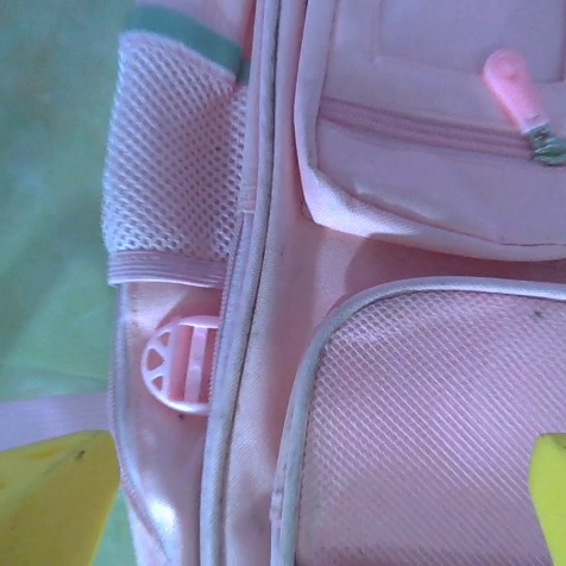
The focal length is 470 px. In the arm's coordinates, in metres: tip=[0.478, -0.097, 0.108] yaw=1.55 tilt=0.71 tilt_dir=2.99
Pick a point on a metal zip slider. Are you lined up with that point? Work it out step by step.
Metal zip slider: at (505, 69)
Where the gripper would land if it went straight down: (308, 410)
Offset right in the picture ≈ 0.064 m
Offset up in the picture ≈ 0.110 m
Picture right, in the arm's axes = (cos(yaw), sin(yaw)) = (cos(1.55), sin(1.55)) = (0.021, 1.000)
Picture up, in the arm's axes = (-sin(yaw), cos(yaw)) = (-1.000, 0.021)
Move = offset right · picture right + offset up · picture up = 0.064 · (0.021, 1.000) + 0.110 · (-1.000, 0.021) = (-0.109, 0.066) m
Goal = tip + move = (0.478, -0.097) + (-0.109, 0.066) = (0.369, -0.031) m
Length of the move = √((-0.109)² + 0.066²) = 0.127 m
Lined up (within 0.02 m)? 0.127 ≥ 0.02, so no
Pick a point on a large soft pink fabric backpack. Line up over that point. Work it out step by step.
Large soft pink fabric backpack: at (401, 220)
Where the gripper would land if it went straight down: (308, 410)
Offset right in the picture ≈ 0.027 m
Offset up in the picture ≈ 0.057 m
Picture right, in the arm's axes = (cos(yaw), sin(yaw)) = (cos(1.55), sin(1.55)) = (0.021, 1.000)
Picture up, in the arm's axes = (-sin(yaw), cos(yaw)) = (-1.000, 0.021)
Move = offset right · picture right + offset up · picture up = 0.027 · (0.021, 1.000) + 0.057 · (-1.000, 0.021) = (-0.056, 0.028) m
Goal = tip + move = (0.478, -0.097) + (-0.056, 0.028) = (0.422, -0.069) m
Length of the move = √((-0.056)² + 0.028²) = 0.063 m
Already lined up (within 0.02 m)? 0.063 ≥ 0.02, so no
